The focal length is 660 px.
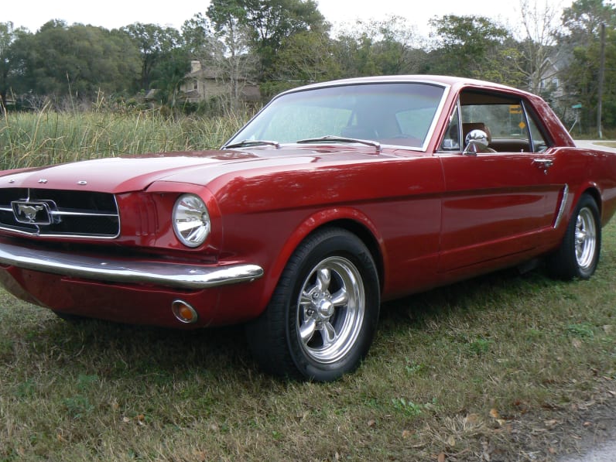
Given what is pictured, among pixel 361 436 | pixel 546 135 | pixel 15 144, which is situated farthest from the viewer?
pixel 15 144

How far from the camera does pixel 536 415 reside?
110 inches

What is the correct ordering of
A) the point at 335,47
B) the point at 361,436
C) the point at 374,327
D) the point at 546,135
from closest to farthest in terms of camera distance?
the point at 361,436 → the point at 374,327 → the point at 546,135 → the point at 335,47

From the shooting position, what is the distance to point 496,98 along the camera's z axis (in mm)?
4936

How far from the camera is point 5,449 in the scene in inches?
101

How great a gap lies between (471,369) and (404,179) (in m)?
1.02

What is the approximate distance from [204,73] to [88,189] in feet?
150

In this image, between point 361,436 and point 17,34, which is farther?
point 17,34

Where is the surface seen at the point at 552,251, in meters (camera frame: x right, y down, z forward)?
(1.87, 0.16, 5.06)

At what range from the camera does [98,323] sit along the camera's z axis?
411cm

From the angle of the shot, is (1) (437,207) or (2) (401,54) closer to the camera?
(1) (437,207)

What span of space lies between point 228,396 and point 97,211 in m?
1.02

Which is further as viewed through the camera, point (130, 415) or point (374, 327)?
point (374, 327)

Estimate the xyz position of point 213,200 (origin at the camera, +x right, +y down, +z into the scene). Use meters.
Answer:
(-0.38, -0.12, 2.63)

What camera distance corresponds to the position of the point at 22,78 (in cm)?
4775

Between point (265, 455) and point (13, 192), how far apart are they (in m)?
1.84

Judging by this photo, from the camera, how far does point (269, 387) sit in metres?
3.12

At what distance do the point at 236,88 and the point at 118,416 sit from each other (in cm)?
3833

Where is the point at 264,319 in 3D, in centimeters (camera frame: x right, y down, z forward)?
(-19, 39, 292)

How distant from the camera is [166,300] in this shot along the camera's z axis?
2711mm

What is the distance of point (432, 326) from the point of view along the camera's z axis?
4.03 meters

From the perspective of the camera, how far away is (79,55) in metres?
55.2

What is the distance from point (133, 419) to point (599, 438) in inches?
75.3
